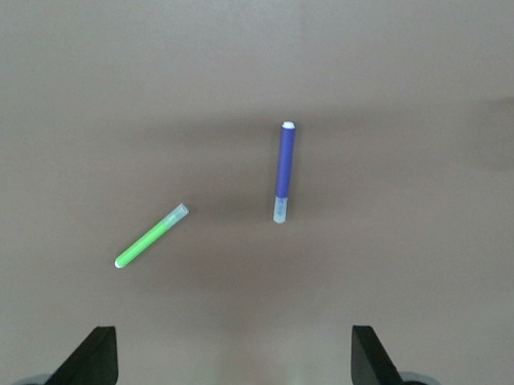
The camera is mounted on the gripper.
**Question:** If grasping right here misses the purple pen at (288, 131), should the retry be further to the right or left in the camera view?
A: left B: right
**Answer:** B

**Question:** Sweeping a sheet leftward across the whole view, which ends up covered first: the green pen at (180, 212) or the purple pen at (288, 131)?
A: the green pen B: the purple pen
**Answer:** B

